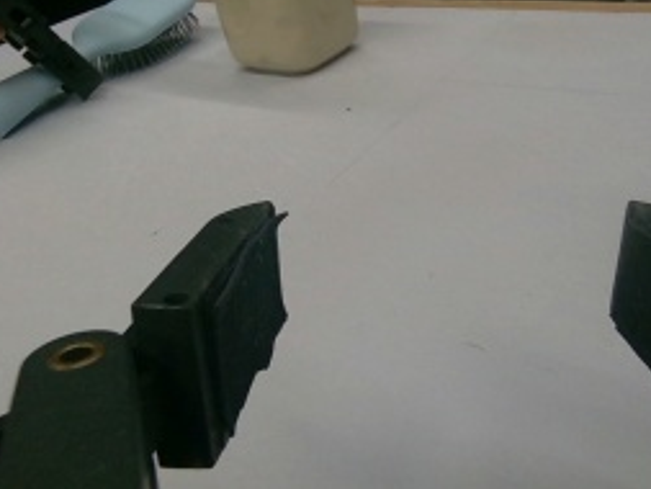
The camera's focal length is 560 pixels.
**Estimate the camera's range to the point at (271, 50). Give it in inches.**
15.6 in.

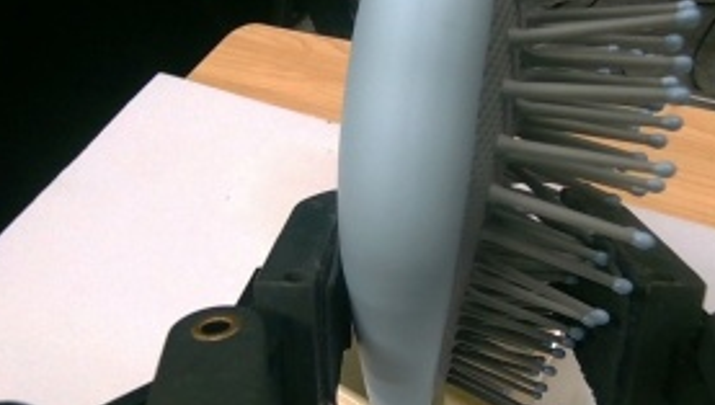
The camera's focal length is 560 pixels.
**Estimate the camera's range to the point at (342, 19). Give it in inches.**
57.8 in.

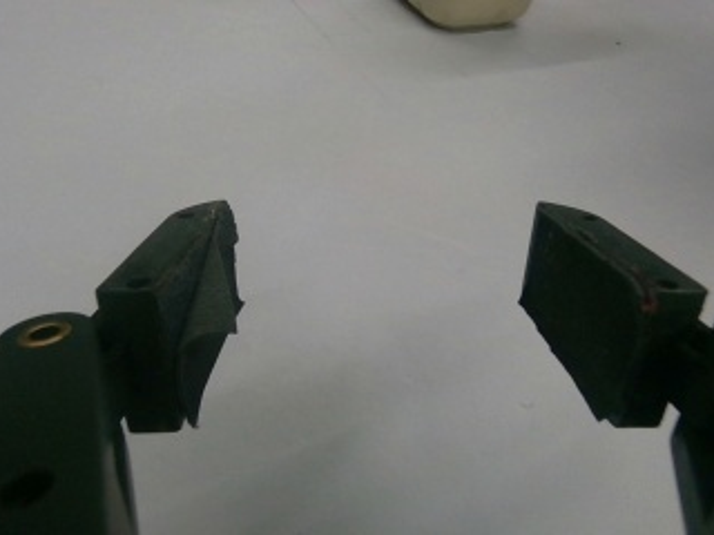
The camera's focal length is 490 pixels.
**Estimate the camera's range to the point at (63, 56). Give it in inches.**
9.3 in.

